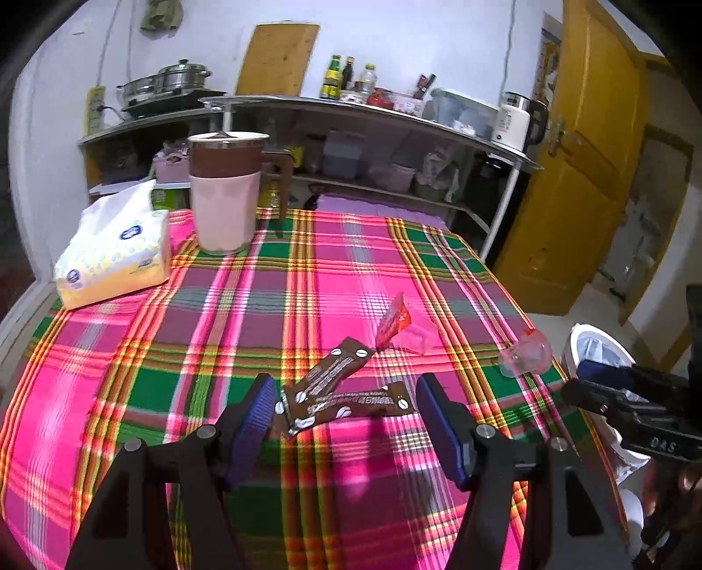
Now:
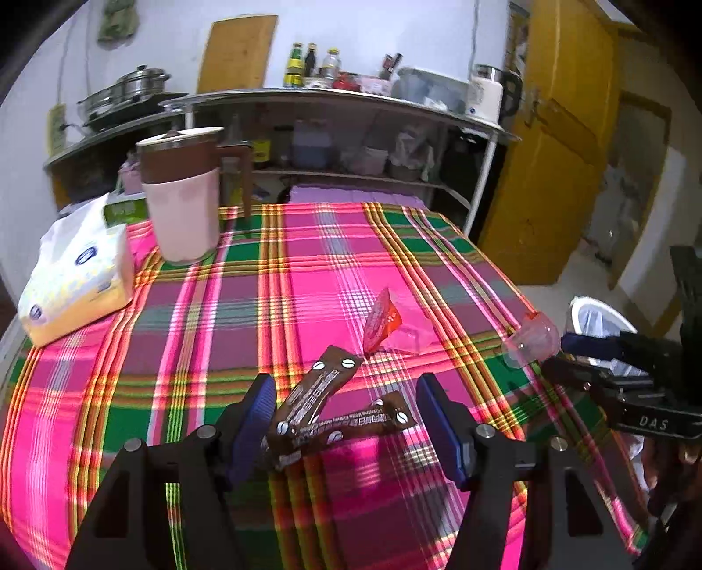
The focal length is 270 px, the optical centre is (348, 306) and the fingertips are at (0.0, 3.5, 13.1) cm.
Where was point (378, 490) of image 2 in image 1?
[376, 464]
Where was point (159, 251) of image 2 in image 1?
[196, 240]
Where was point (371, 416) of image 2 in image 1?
[377, 397]
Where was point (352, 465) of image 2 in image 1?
[355, 439]
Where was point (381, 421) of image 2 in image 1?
[385, 403]
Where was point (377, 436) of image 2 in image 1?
[380, 416]
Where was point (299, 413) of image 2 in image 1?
[315, 389]
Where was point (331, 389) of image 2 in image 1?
[344, 373]
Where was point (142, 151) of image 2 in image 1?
[193, 147]
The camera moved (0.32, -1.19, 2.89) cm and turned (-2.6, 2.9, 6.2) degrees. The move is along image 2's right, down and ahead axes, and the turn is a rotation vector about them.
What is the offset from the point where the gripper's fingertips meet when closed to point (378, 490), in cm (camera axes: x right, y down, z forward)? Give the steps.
In image 1: (376, 464)
Lens distortion: too large to triangulate
Depth ~ 12.0 cm
Right of the camera ~ 1.6 cm
Down from the camera ~ 9.9 cm
From the fingertips = (right, down, depth) - fingertips = (1.6, 9.9, 12.0) - (0.0, 3.5, 13.1) = (1.6, 6.4, -1.1) cm
Is that point where the fingertips would close? no
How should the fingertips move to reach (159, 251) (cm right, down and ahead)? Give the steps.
In image 1: (196, 240)
Lens distortion: too large to triangulate
Depth ~ 23.2 cm
Right of the camera ~ -20.0 cm
Down from the camera ~ -5.8 cm
From the fingertips = (right, down, depth) - fingertips = (-20.0, -5.8, 23.2) - (0.0, 3.5, 13.1) = (-20.0, -9.3, 10.1) cm
Is that point where the fingertips would close? no
